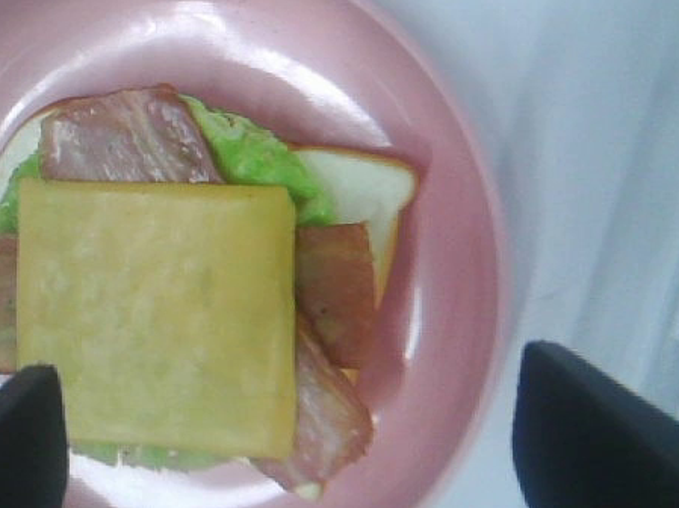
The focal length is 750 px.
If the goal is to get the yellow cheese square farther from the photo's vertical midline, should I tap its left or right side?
right
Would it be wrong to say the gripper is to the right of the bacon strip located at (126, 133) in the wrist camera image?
no
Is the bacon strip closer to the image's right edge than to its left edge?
no
